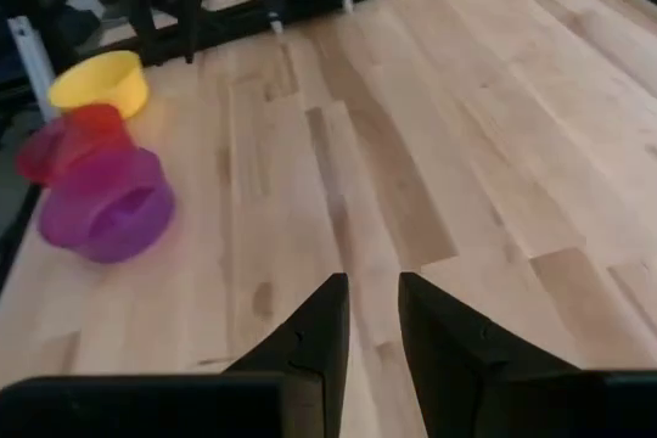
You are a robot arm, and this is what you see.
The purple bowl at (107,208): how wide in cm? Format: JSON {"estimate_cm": 11.7}
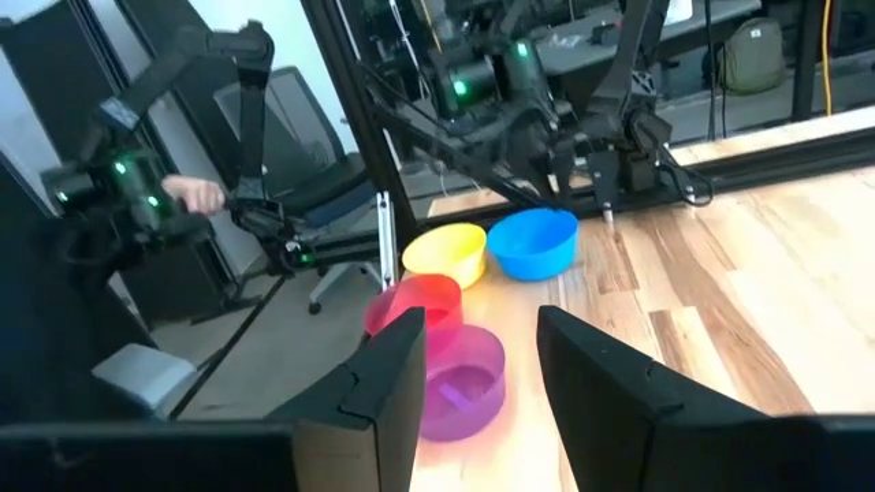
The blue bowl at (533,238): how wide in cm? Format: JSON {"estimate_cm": 11.5}
